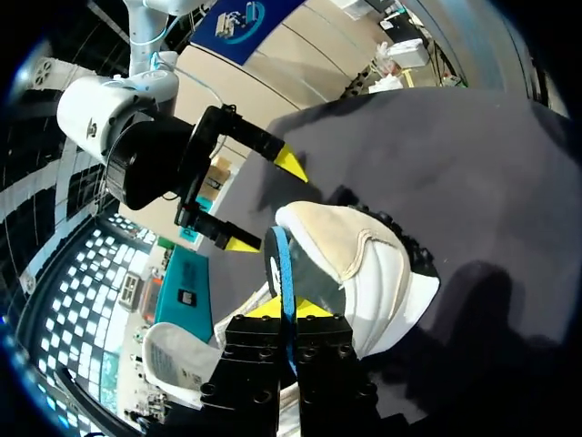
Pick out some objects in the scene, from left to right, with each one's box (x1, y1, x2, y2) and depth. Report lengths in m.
teal box: [155, 246, 213, 342], 0.437 m
cardboard box: [198, 158, 231, 201], 1.390 m
white plastic bag: [368, 75, 404, 94], 1.159 m

